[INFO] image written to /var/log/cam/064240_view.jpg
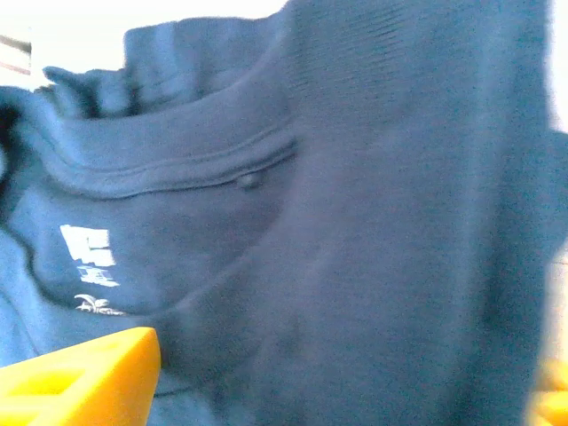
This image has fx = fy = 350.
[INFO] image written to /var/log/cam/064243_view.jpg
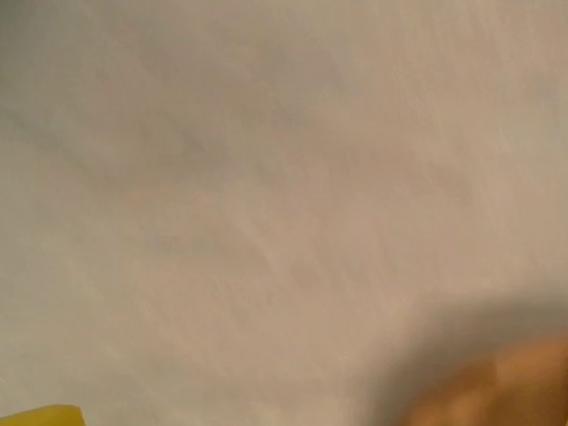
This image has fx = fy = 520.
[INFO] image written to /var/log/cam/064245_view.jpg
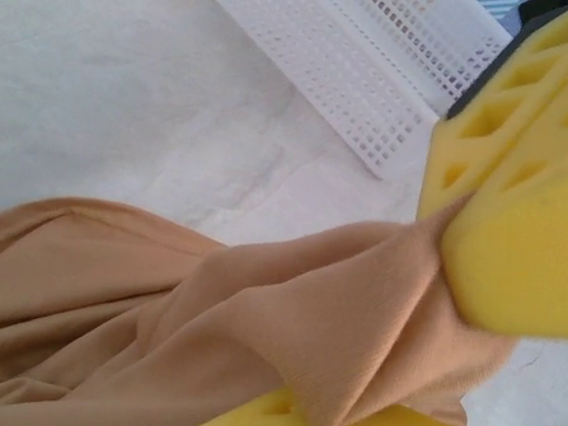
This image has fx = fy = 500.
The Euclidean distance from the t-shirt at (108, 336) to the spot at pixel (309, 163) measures 0.239 meters.
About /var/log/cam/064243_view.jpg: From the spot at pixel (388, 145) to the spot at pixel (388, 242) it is 0.057 meters.
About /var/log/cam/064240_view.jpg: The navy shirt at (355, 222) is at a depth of 0.097 meters.
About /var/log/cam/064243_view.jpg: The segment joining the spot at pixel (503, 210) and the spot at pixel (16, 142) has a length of 0.260 meters.
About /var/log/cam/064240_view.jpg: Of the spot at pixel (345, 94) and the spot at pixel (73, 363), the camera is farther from the spot at pixel (345, 94).
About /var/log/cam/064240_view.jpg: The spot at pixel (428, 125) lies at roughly 0.092 meters from the camera.
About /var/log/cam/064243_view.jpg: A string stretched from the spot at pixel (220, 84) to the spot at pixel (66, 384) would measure 0.160 meters.
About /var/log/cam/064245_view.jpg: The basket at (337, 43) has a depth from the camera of 0.398 meters.
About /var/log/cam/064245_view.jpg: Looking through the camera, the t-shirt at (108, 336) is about 0.251 meters away.
